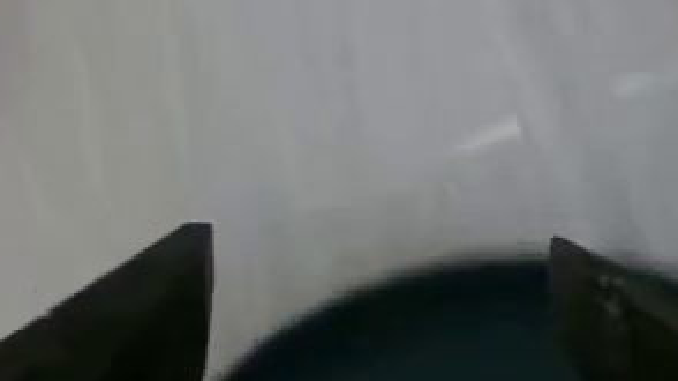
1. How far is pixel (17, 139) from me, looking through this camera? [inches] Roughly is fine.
about 9 in
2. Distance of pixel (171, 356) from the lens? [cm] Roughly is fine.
about 8 cm
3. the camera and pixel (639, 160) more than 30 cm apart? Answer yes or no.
no
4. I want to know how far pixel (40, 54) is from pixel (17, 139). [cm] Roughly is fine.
about 3 cm
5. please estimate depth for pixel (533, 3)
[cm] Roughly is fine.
about 20 cm
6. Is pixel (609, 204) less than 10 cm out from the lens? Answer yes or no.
no
